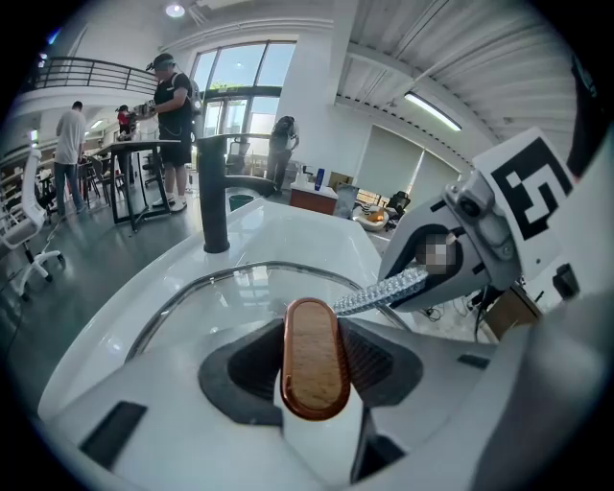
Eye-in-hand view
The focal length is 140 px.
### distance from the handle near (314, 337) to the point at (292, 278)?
~139 millimetres

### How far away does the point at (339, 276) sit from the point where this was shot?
~241 millimetres

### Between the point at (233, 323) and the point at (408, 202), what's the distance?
~4511 millimetres

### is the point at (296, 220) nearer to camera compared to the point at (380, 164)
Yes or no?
yes

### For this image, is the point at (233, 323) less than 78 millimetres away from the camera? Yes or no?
no

